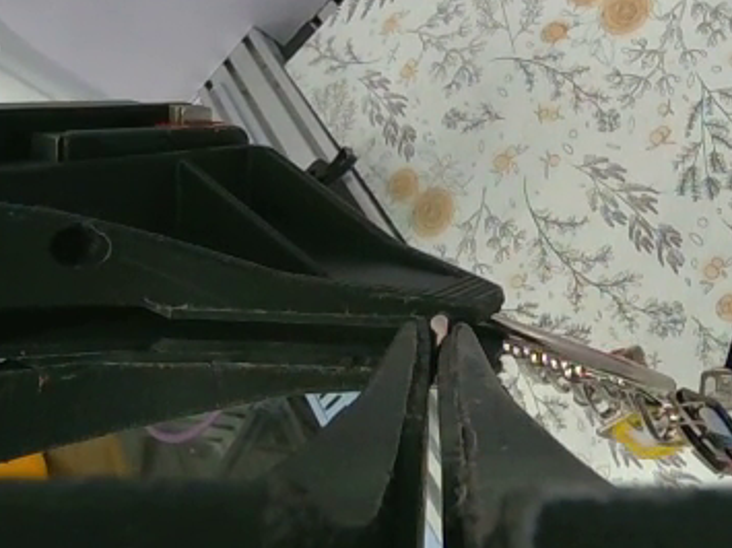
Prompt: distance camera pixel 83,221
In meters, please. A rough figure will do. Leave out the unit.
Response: 0.15

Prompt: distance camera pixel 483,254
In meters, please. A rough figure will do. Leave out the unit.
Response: 0.57

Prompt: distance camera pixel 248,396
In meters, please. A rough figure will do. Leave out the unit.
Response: 0.16

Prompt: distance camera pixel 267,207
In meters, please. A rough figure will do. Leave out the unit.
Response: 0.20

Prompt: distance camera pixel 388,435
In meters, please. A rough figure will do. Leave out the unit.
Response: 0.09

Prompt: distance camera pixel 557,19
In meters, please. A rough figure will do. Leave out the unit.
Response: 0.59

